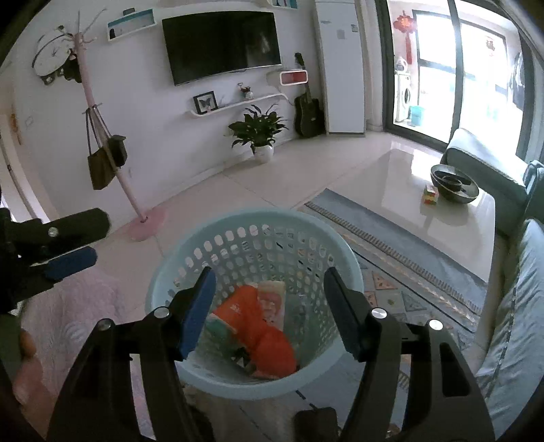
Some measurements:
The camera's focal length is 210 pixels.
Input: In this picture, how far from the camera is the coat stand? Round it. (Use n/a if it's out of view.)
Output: 1.2 m
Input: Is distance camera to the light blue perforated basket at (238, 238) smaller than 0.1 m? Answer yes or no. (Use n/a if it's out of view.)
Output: no
